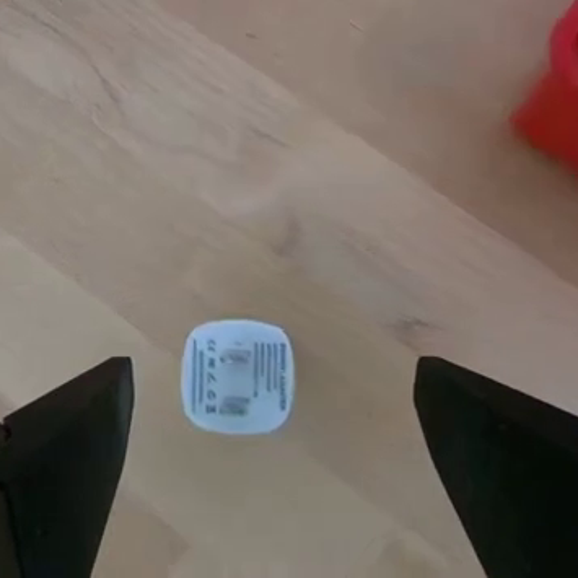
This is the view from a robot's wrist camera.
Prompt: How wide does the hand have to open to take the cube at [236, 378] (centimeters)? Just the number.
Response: 2.8

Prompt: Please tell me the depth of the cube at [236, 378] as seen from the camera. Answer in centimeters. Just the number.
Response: 13.1

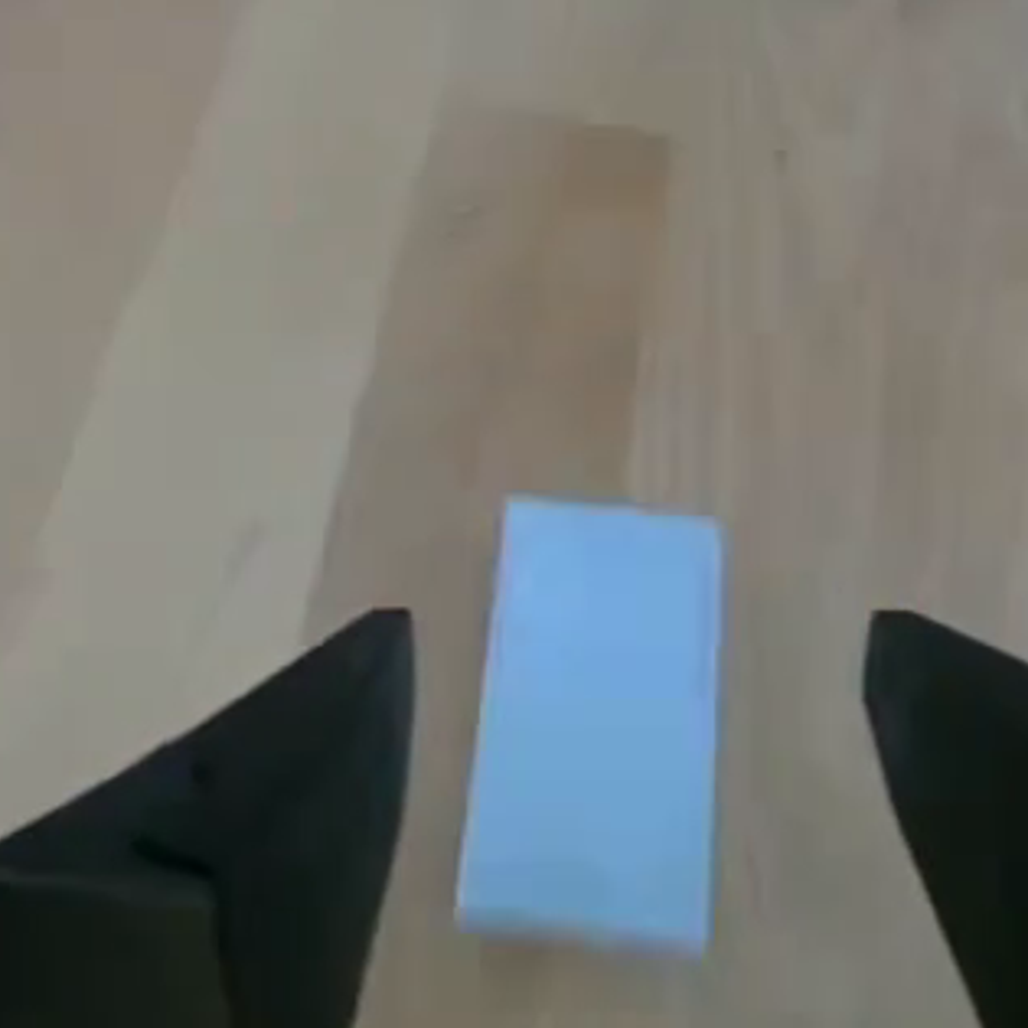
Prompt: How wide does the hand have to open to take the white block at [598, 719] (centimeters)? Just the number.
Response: 3.3

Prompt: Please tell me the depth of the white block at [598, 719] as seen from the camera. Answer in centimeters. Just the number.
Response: 14.7

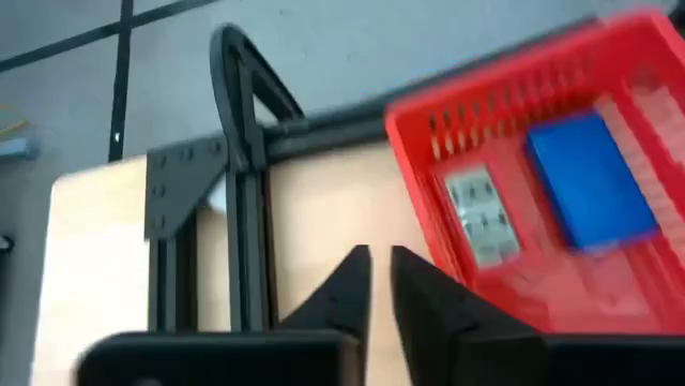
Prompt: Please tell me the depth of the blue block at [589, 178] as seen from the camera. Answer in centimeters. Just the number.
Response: 16.0

